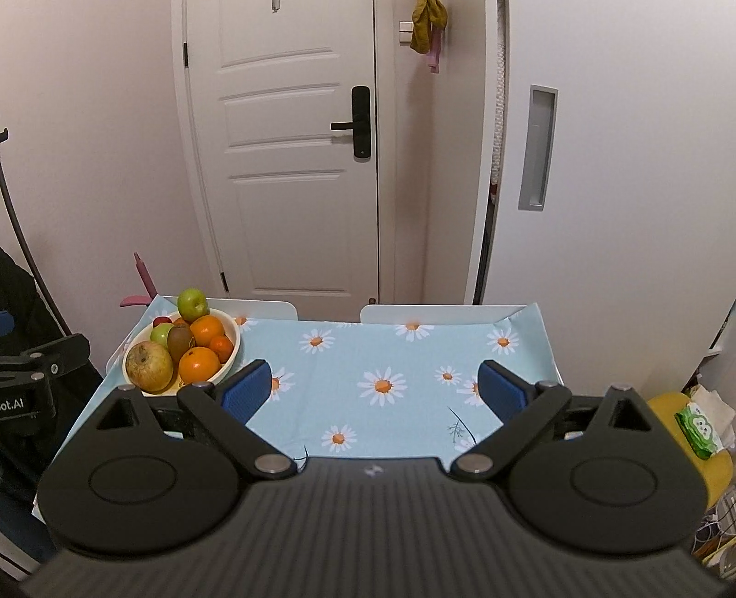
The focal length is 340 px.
Operator: depth from camera for the spot at pixel (651, 272)
Robot: about 0.559 m
Operator: Not the pixel distance, the real one: how far is the spot at pixel (651, 359) from the desk at (414, 364)?
Robot: about 0.759 m
Operator: i need the depth for the spot at pixel (204, 188)
Robot: about 1.361 m
Operator: So which is further, the desk at (414, 364) or the spot at pixel (402, 426)?
Robot: the desk at (414, 364)
Operator: what depth is the spot at pixel (651, 359) at
Robot: about 0.702 m
Operator: Is the spot at pixel (278, 378) at a shallower depth than the spot at pixel (409, 250)? True or false?
Robot: true
Operator: What distance is the spot at pixel (225, 67) from the camera at?
Robot: about 1.079 m
